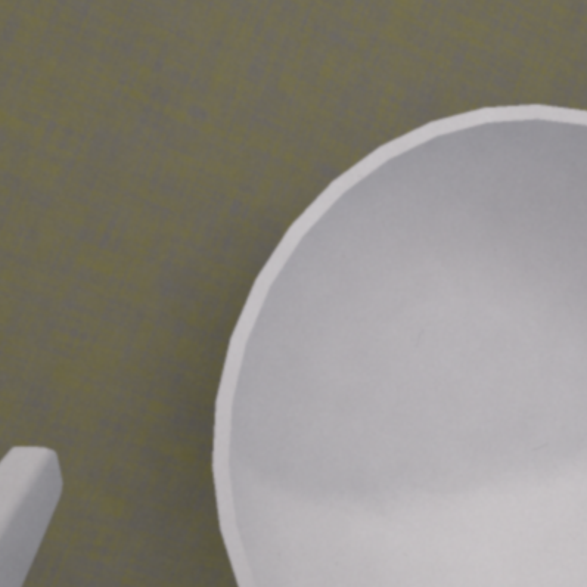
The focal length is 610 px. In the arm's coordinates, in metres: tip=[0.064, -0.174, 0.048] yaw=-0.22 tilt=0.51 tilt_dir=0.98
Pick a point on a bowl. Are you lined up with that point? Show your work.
Bowl: at (499, 388)
Where the gripper would land: (293, 399)
Gap right in the picture ≈ 0.063 m
Gap up in the picture ≈ 0.000 m
Picture right, in the arm's axes = (cos(yaw), sin(yaw)) = (cos(-0.22), sin(-0.22)) = (0.976, -0.218)
Picture up, in the arm's axes = (-sin(yaw), cos(yaw)) = (0.218, 0.976)
Move = gap right × picture right + gap up × picture up = 0.063 × (0.976, -0.218) + 0.000 × (0.218, 0.976) = (0.061, -0.014) m
New position = tip + move = (0.064, -0.174) + (0.061, -0.014) = (0.125, -0.188) m
Length of the move = √(0.061² + (-0.014)²) = 0.063 m
Lined up (within 0.02 m)? 0.063 ≥ 0.02, so no
